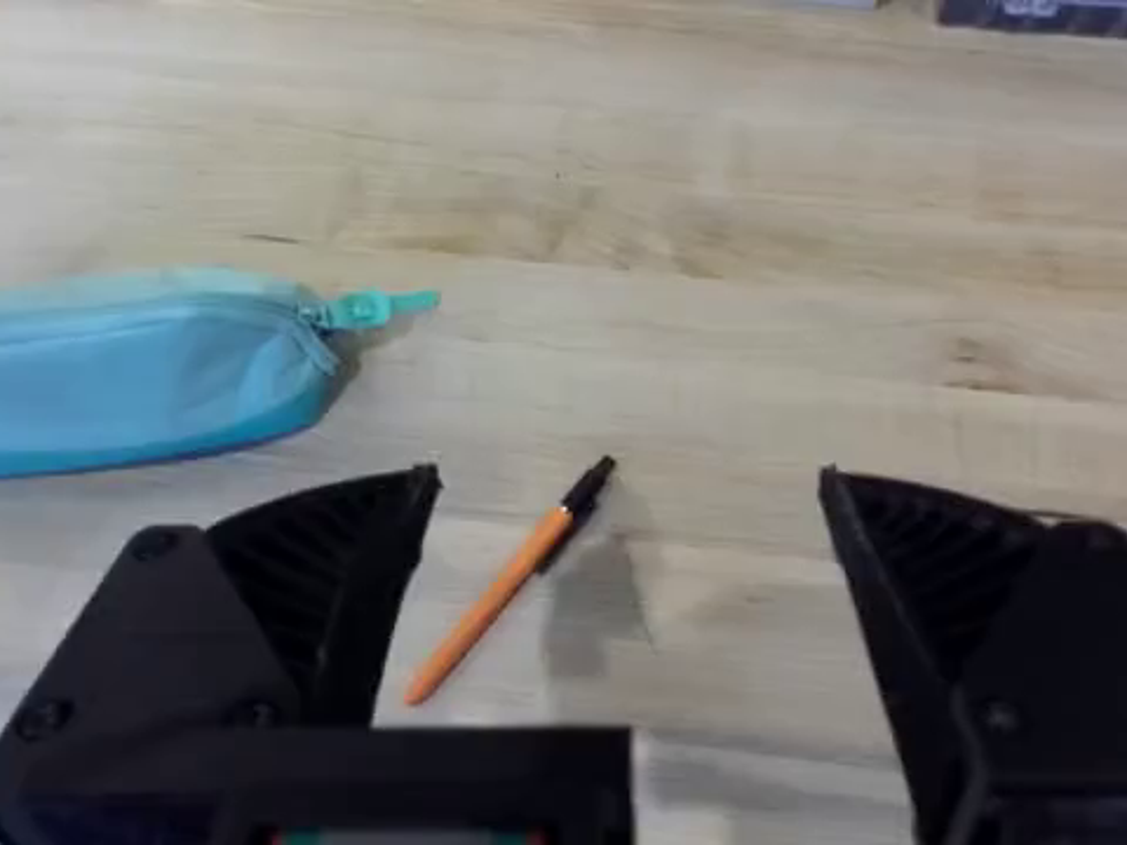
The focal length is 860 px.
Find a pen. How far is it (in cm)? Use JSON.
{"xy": [555, 524], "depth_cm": 40.4}
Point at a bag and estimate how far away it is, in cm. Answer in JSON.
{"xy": [127, 367], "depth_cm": 36.1}
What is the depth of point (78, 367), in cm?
35.8
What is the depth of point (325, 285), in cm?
44.9
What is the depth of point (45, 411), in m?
0.38
